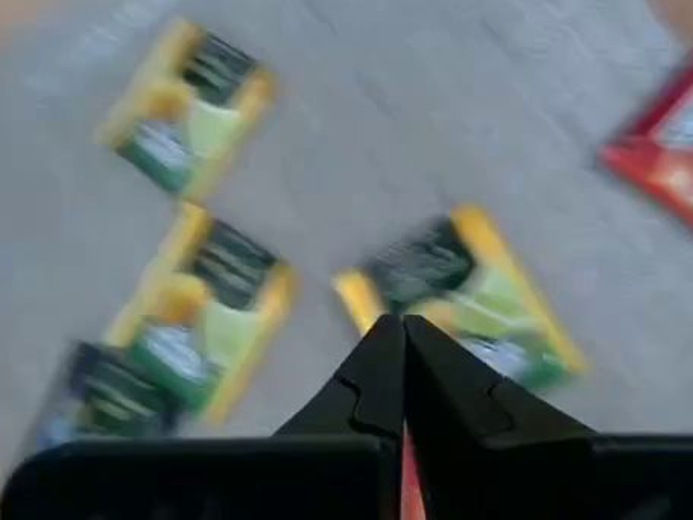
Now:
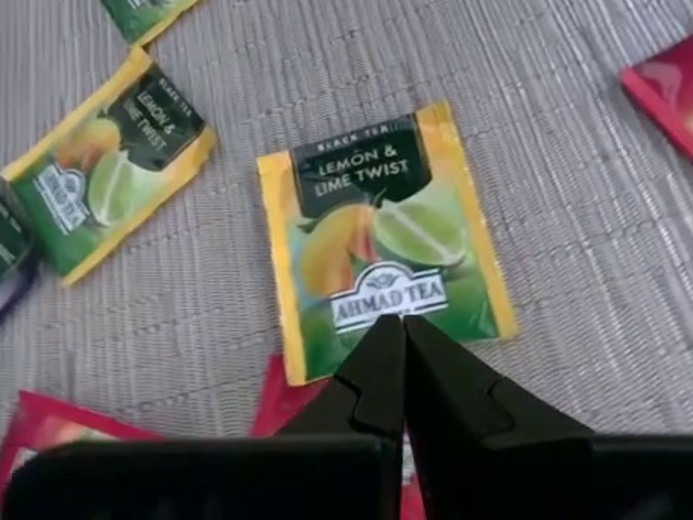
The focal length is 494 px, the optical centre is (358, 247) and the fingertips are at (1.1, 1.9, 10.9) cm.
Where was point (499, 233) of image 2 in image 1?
[548, 297]
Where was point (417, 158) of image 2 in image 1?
[460, 251]
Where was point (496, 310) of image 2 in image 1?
[559, 355]
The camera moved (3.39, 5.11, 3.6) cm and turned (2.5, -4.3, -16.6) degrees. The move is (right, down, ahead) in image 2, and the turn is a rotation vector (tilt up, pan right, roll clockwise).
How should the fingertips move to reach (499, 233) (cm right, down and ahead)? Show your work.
Match in image 1: (548, 297)
Lens distortion: small
With the camera's turn undone = (548, 297) rotated by (-2.5, 4.3, 16.6) degrees = (567, 380)
Shift in y = 380 - 233 = 147 px
Pixels from centre = 380 - 247 = 133 px
Depth = (focal length * move down - pixels from centre * move ahead) / shift = (494 * 5.11 - 133 * 3.6) / 147 = (2524.34 - 478.8) / 147 = 2045.54 / 147 = 13.9 cm
Right of the camera = (x - centre x) * depth / focal length = (499 - 358) * 13.9 / 494 = 4.0 cm
Down from the camera = (y - centre y) * depth / focal length = (233 - 247) * 13.9 / 494 = -0.4 cm
From the fingertips = (right, down, depth) - fingertips = (4.0, -0.4, 13.9) - (1.1, 1.9, 10.9) = (2.9, -2.3, 3.0) cm
Is that point where the fingertips would close? no
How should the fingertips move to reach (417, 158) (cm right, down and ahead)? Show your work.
Match in image 1: (460, 251)
Lens distortion: small
With the camera's turn undone = (460, 251) rotated by (-2.5, 4.3, 16.6) degrees = (490, 308)
Shift in y = 308 - 158 = 150 px
Pixels from centre = 308 - 247 = 61 px
Depth = (focal length * move down - pixels from centre * move ahead) / shift = (494 * 5.11 - 61 * 3.6) / 150 = (2524.34 - 219.6) / 150 = 2304.74 / 150 = 15.4 cm
Right of the camera = (x - centre x) * depth / focal length = (417 - 358) * 15.4 / 494 = 1.8 cm
Down from the camera = (y - centre y) * depth / focal length = (158 - 247) * 15.4 / 494 = -2.8 cm
From the fingertips = (right, down, depth) - fingertips = (1.8, -2.8, 15.4) - (1.1, 1.9, 10.9) = (0.7, -4.7, 4.5) cm
Is that point where the fingertips would close? no
